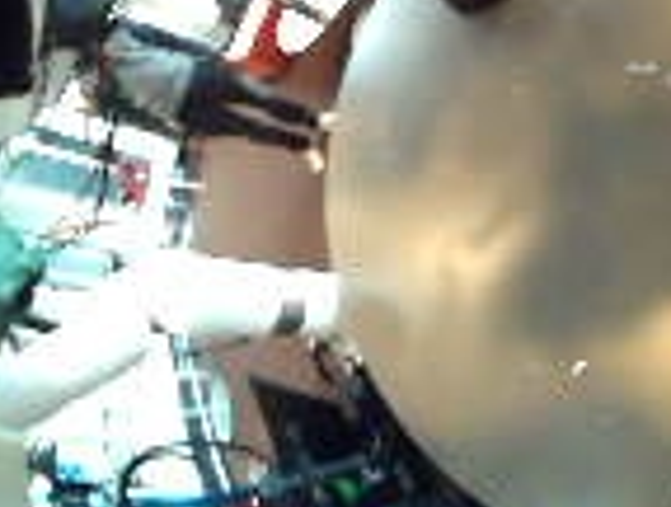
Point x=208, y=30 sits 4510 mm from the camera.
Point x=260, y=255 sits 2695 mm from the camera.
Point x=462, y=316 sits 338 mm from the camera.
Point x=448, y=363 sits 348 mm from the camera.
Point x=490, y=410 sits 302 mm from the camera.
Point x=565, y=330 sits 250 mm from the camera.
